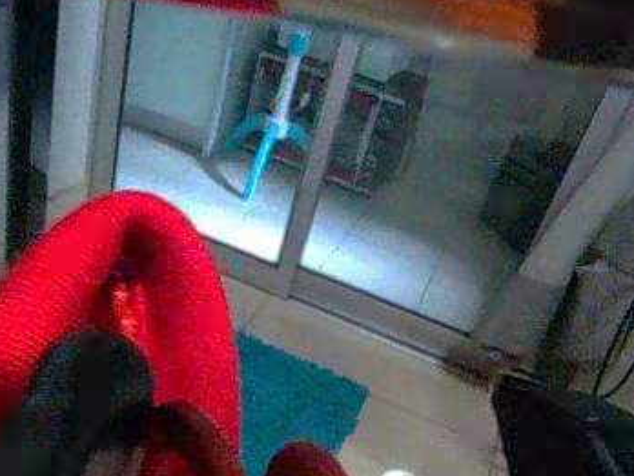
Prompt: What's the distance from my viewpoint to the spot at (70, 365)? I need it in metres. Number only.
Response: 0.084

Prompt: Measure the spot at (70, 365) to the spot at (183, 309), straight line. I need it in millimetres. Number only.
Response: 41

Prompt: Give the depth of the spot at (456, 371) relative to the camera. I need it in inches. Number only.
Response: 56.0

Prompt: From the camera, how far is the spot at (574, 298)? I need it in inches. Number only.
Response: 47.0

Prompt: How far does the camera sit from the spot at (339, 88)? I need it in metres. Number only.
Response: 1.340

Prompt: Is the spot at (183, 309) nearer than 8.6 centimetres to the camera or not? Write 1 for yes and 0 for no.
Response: 0

